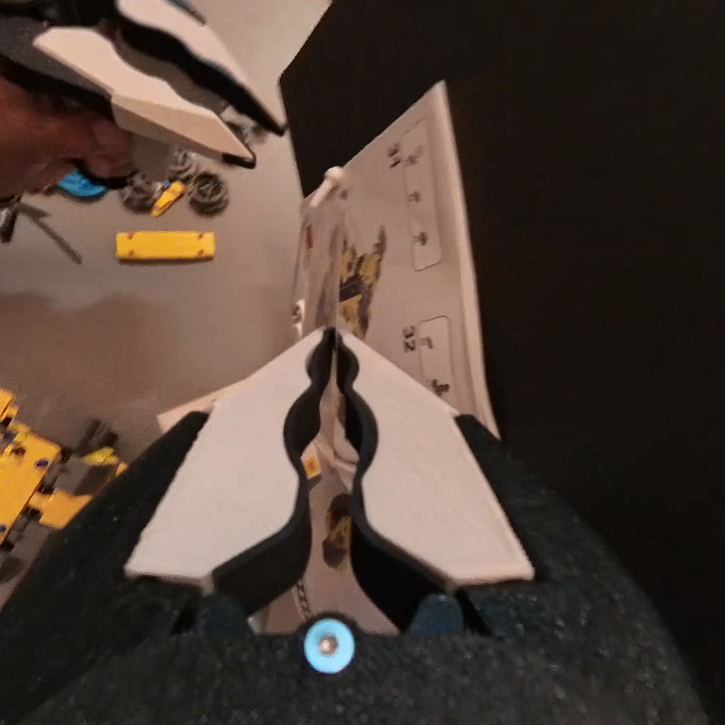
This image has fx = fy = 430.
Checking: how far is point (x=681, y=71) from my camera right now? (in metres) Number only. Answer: 0.130
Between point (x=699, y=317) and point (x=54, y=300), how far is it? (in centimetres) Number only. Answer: 46.5
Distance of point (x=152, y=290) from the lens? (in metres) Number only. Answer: 0.405
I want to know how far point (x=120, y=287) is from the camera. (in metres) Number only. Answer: 0.398
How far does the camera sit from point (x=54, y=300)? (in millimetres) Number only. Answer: 384
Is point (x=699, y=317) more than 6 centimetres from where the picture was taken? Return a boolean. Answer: true
